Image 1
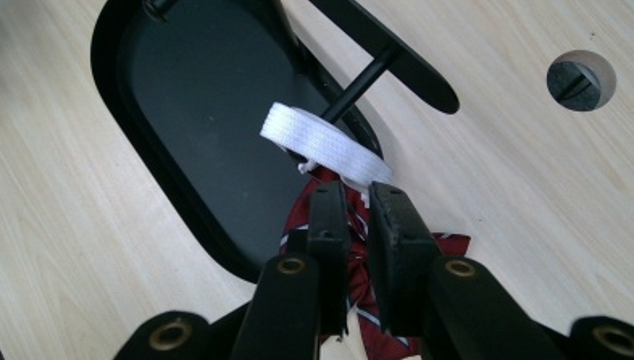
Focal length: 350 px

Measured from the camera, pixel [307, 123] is 9.9 cm away.
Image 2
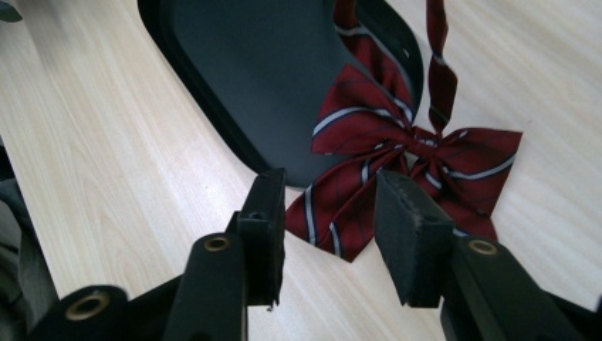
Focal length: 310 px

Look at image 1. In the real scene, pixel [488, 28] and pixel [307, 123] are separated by 25.5 cm, point to point.
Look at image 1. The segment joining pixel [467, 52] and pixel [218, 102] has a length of 21.1 cm.
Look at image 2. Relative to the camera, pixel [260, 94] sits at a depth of 26.4 cm.
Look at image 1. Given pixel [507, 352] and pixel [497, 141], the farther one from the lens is pixel [497, 141].
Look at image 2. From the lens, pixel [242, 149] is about 25.8 cm away.
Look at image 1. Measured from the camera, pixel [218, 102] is 30.4 cm away.
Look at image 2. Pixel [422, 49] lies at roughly 24.0 cm from the camera.
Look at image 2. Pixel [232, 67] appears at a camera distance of 27.6 cm.
